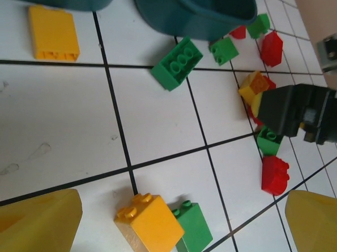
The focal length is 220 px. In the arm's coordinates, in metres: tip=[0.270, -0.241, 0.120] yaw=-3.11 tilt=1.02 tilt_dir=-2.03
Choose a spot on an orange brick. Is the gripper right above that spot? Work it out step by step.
Orange brick: pixel (148, 220)
Going straight down, the gripper lands at: (96, 205)
Offset right in the picture ~ 0.029 m
Offset up in the picture ~ -0.011 m
Picture right, in the arm's axes = (cos(yaw), sin(yaw)) = (cos(-3.11), sin(-3.11)) = (-1.000, -0.032)
Picture up, in the arm's axes = (-sin(yaw), cos(yaw)) = (0.032, -1.000)
Move = offset right * picture right + offset up * picture up = 0.029 * (-1.000, -0.032) + (-0.011) * (0.032, -1.000) = (-0.029, 0.010) m
Goal = tip + move = (0.270, -0.241) + (-0.029, 0.010) = (0.241, -0.231) m
Length of the move = sqrt((-0.029)**2 + 0.010**2) = 0.031 m
Lined up (within 0.02 m)? 0.031 >= 0.02, so no
